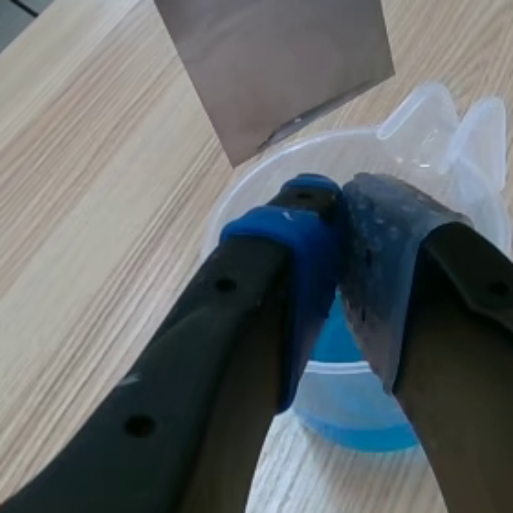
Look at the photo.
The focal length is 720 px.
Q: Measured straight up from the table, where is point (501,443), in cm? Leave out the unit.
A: 17
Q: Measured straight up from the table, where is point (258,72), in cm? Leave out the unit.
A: 17
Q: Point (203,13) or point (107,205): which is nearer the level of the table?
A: point (107,205)
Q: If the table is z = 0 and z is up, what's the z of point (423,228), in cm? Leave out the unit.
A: 17
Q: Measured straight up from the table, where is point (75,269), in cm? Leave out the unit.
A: 0
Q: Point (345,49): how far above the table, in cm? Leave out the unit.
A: 17
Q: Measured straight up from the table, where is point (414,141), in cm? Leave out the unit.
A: 8
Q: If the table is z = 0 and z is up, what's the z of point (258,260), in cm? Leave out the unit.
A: 18
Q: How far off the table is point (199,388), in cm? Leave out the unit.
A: 19
